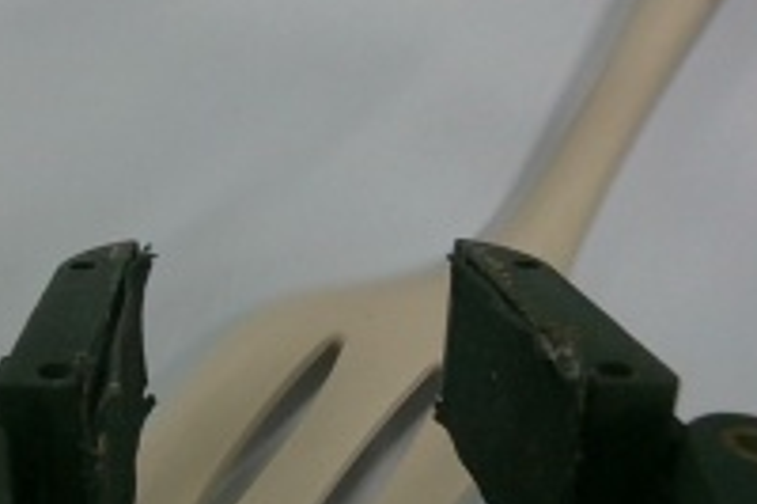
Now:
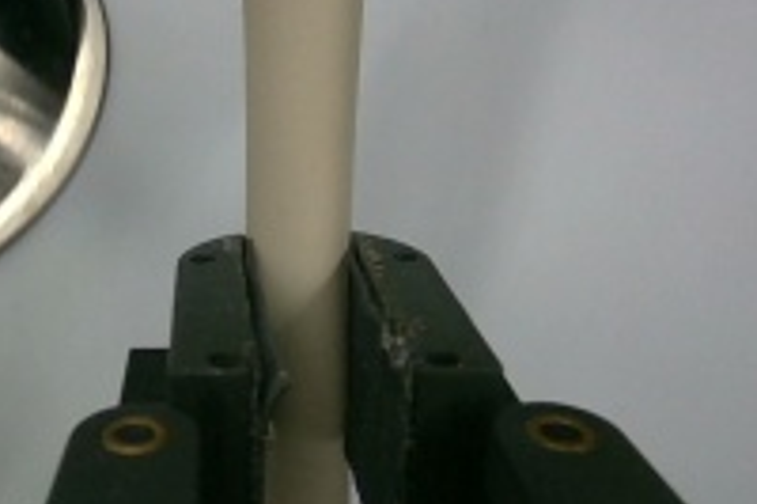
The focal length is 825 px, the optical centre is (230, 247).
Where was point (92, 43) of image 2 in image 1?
out of view
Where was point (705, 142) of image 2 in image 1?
out of view
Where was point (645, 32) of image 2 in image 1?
out of view
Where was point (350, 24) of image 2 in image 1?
moved
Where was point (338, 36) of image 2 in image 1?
moved
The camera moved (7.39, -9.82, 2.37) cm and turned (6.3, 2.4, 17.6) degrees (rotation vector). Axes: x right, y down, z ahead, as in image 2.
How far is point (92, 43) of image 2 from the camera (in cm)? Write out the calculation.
Same point in image 1: out of view, so can't triangulate
Depth by eye ≈ 22.2 cm
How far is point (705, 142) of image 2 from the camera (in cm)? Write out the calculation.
Same point in image 1: out of view, so can't triangulate
Depth by eye ≈ 20.9 cm
